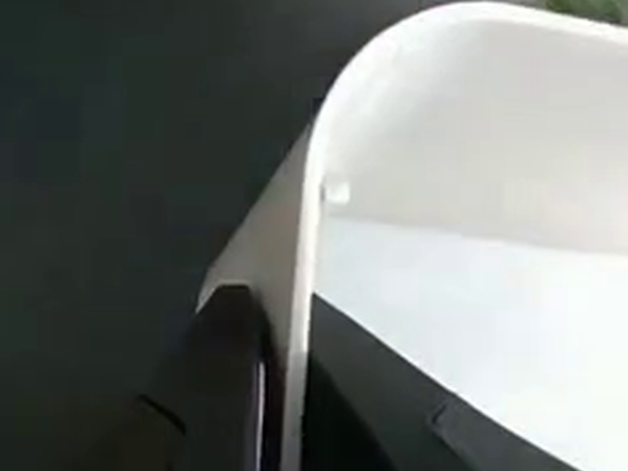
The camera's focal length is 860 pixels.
[INFO] measured depth of pixel [54, 130] (cm): 36
[INFO] viewer distance to pixel [398, 125] (cm): 15
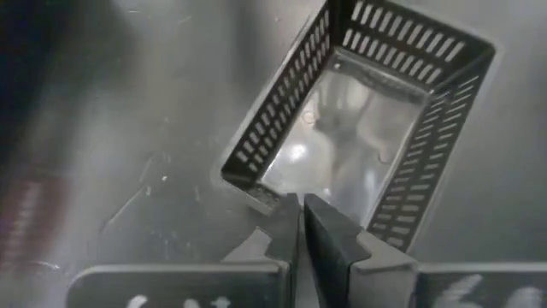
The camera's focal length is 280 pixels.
[INFO] measured depth of pixel [387, 102] (cm): 20
[INFO] viewer distance to pixel [101, 27] (cm): 24
